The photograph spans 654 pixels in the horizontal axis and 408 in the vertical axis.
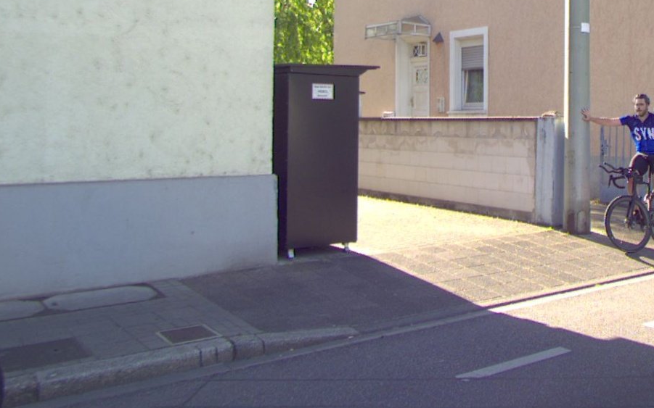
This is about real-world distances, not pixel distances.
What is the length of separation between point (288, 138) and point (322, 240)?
1.10 m

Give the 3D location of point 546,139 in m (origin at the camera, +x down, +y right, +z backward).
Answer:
(-0.83, 3.02, -9.58)

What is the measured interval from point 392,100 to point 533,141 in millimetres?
9111

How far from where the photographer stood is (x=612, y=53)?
12498mm

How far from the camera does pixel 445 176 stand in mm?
11556

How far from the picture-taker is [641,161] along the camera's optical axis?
880 cm

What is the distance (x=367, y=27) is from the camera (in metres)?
17.8

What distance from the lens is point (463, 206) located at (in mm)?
11156

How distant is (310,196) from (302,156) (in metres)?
0.42

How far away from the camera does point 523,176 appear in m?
10.0

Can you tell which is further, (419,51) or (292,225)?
(419,51)

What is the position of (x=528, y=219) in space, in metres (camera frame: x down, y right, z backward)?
(0.24, 2.80, -9.82)

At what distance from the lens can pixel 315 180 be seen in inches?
302

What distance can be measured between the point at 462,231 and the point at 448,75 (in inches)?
331

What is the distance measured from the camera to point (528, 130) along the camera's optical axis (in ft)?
32.4

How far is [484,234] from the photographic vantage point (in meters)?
8.89

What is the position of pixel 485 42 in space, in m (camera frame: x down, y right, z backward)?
(-3.43, 3.47, -15.40)

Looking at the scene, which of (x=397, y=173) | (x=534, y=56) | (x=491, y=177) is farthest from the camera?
(x=534, y=56)

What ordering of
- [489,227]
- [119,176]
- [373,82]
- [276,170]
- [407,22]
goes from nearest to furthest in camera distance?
[119,176] < [276,170] < [489,227] < [407,22] < [373,82]

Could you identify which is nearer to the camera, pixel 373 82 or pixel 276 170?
pixel 276 170

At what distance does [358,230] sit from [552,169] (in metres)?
2.76

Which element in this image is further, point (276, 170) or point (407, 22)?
point (407, 22)

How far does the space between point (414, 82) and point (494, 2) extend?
377 centimetres
